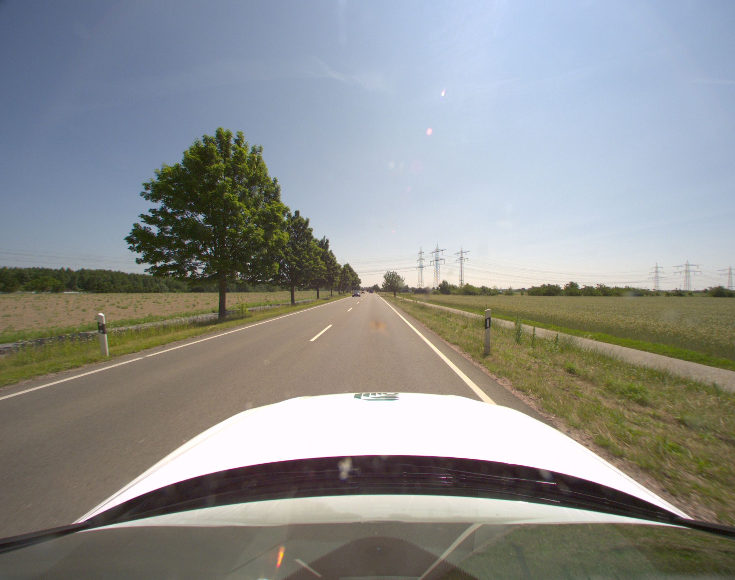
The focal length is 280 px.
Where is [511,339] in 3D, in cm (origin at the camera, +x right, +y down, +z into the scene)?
(447, 161, 883)

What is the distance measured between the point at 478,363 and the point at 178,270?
1678 centimetres

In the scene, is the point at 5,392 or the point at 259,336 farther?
the point at 259,336

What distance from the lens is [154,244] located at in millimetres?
13714

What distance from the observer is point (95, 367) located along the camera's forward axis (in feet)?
18.8

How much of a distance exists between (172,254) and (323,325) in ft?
34.2

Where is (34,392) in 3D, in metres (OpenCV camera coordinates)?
(-5.23, 1.59, 4.25)

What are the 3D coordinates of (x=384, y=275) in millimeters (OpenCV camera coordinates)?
(3192, -3227, 71103)

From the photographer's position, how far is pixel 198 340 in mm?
8890

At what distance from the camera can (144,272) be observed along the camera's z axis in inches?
608

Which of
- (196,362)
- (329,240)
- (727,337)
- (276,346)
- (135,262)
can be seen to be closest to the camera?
(196,362)

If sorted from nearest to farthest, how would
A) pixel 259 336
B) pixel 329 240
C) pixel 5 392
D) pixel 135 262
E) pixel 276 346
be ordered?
pixel 5 392, pixel 276 346, pixel 259 336, pixel 135 262, pixel 329 240

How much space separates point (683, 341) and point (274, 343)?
15570mm

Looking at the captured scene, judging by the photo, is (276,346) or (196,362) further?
(276,346)

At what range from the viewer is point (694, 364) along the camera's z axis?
924 cm

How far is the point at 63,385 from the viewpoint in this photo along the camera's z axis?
4.58 m

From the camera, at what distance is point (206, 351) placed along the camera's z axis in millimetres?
7159

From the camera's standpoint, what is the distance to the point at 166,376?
501 centimetres

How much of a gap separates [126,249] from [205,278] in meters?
4.51

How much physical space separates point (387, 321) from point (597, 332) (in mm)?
11670

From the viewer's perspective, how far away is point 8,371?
5.49 metres

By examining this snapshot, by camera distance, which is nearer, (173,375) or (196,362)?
(173,375)

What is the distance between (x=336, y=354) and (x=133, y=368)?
13.5ft
